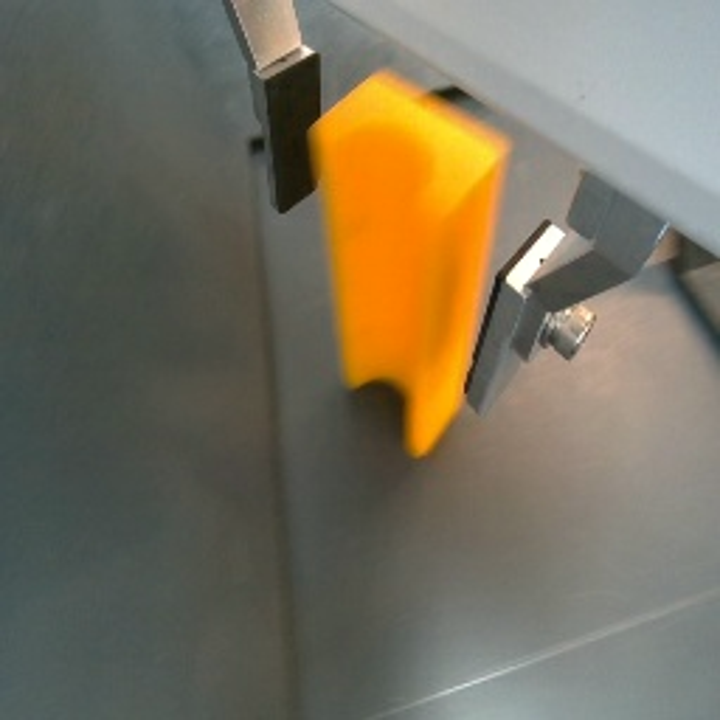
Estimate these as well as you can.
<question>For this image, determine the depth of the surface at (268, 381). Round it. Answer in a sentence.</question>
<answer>Looking through the camera, the surface at (268, 381) is about 20 cm away.</answer>
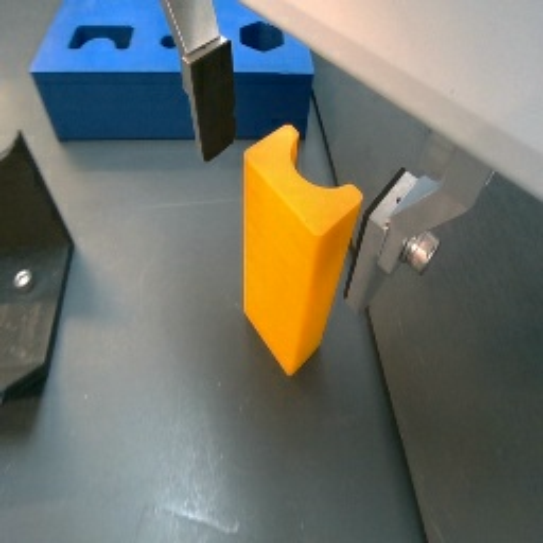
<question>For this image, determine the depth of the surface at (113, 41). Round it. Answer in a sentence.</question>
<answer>Looking through the camera, the surface at (113, 41) is about 30 cm away.</answer>
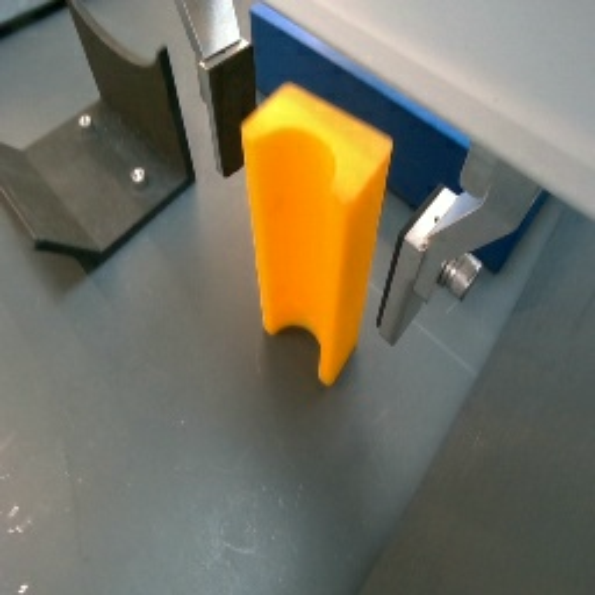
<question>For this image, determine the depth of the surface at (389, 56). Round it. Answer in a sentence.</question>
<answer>Looking through the camera, the surface at (389, 56) is about 8 cm away.</answer>
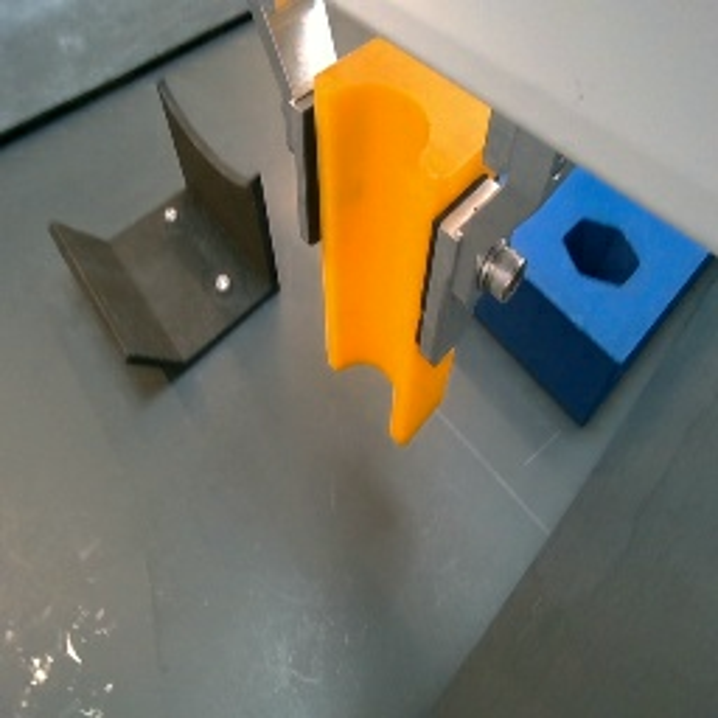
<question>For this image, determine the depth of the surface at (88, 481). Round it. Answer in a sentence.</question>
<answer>Looking through the camera, the surface at (88, 481) is about 25 cm away.</answer>
